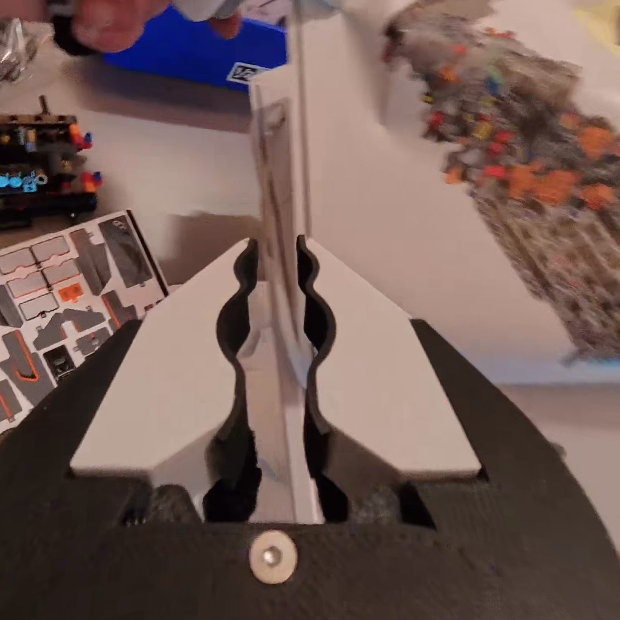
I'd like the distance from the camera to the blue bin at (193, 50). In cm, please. 33.4 cm
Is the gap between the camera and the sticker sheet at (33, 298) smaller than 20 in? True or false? true
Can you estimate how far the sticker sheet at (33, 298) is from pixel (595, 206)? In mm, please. 336 mm
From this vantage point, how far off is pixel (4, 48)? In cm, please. 27.8 cm
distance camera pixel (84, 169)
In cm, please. 31.5 cm
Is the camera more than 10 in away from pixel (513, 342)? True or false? false
